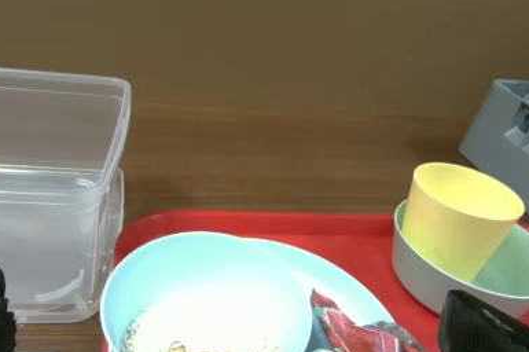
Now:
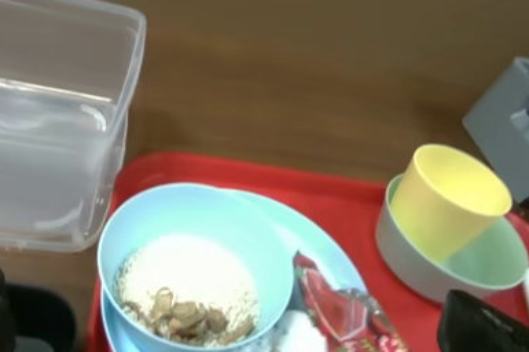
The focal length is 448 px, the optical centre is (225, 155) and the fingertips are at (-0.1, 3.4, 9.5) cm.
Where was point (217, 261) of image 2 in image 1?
[231, 312]
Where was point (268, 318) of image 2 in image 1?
out of view
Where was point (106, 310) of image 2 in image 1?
out of view
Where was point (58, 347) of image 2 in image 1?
out of view
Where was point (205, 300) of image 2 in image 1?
[221, 351]
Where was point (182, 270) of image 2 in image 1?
[195, 325]
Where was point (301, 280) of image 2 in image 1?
[322, 318]
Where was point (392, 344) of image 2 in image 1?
out of view
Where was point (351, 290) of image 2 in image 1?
[378, 324]
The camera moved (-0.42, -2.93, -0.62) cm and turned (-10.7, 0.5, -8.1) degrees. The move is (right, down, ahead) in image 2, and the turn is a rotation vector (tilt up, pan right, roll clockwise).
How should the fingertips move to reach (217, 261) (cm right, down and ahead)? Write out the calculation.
Match in image 1: (231, 312)
Lens distortion: small
Without the rotation = (231, 312) rotated by (10.7, -0.5, 8.1) degrees = (211, 222)
Disparity in y = 222 - 261 = -39 px
Pixels from centre = 222 - 155 = 67 px
Depth = (focal length * move down - pixels from centre * move ahead) / disparity = (448 * (-2.93) - 67 * (-0.62)) / (-39) = (-1312.64 - (-41.54)) / (-39) = -1271.1 / (-39) = 32.6 cm
Right of the camera = (x - centre x) * depth / focal length = (217 - 225) * 32.6 / 448 = -0.6 cm
Down from the camera = (y - centre y) * depth / focal length = (261 - 155) * 32.6 / 448 = 7.7 cm
Offset = (right, down, depth) - fingertips = (-0.6, 7.7, 32.6) - (-0.1, 3.4, 9.5) = (-0.5, 4.3, 23.1) cm
Would closing now pinch that exact spot? no
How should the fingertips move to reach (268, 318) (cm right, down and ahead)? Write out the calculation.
Match in image 1: out of view, so can't triangulate
Depth ≈ 27.6 cm
Right of the camera = (x - centre x) * depth / focal length = (268 - 225) * 27.6 / 448 = 2.6 cm
Down from the camera = (y - centre y) * depth / focal length = (318 - 155) * 27.6 / 448 = 10.0 cm
Offset = (right, down, depth) - fingertips = (2.6, 10.0, 27.6) - (-0.1, 3.4, 9.5) = (2.7, 6.6, 18.1) cm
Would closing now pinch that exact spot? no
